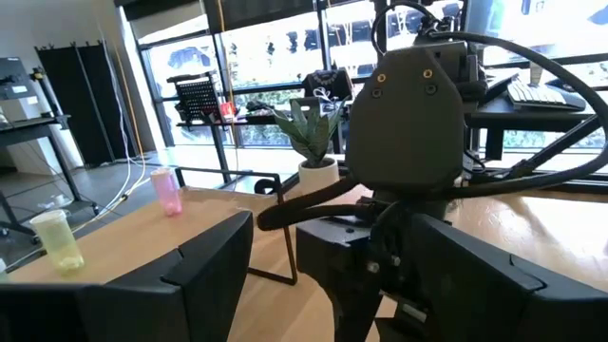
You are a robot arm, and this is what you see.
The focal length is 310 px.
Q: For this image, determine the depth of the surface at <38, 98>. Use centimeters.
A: Somewhere near 261.3 centimeters.
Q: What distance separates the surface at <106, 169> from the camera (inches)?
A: 172.9 inches.
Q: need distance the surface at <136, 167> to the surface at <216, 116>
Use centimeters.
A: Estimated: 240.0 centimeters.
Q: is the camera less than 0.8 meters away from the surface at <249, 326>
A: Yes.
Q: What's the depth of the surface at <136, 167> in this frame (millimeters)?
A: The depth is 4288 millimeters.
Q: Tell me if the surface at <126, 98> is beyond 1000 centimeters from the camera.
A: No.
